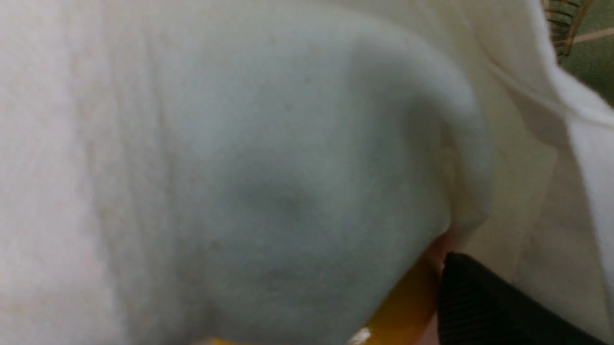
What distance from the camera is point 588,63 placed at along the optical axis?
19.9 centimetres

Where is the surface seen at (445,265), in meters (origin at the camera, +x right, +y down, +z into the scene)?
(0.036, 0.023, 0.113)

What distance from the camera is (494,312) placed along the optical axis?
0.089m

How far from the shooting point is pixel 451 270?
0.362 ft

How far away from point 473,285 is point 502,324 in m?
0.014

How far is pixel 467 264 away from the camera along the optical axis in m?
0.106

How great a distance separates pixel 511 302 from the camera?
8.9cm

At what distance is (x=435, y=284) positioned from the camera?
0.122m

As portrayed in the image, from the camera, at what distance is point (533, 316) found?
8.4 centimetres

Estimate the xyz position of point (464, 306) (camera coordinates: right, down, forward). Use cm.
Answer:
(3.7, 3.1, 10.3)

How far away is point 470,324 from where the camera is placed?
0.100 metres

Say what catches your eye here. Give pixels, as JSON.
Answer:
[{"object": "orange fruit", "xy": [408, 306]}]
